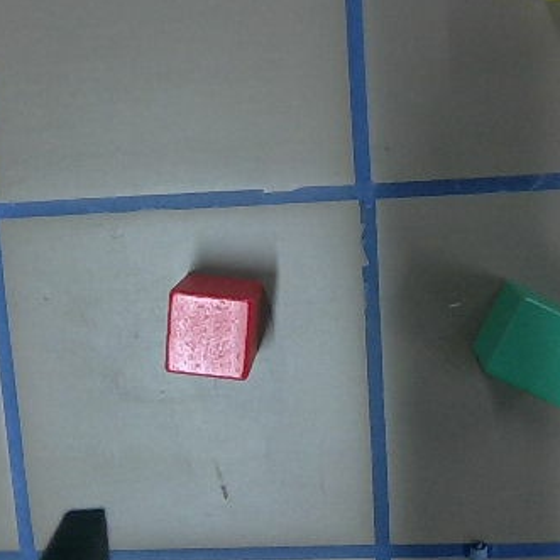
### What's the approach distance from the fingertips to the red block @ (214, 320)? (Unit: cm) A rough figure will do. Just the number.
29

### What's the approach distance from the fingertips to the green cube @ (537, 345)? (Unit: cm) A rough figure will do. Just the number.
28

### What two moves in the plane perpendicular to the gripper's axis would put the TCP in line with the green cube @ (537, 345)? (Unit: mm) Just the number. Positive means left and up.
-129, -33

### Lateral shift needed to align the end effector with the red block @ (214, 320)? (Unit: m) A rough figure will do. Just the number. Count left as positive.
0.05

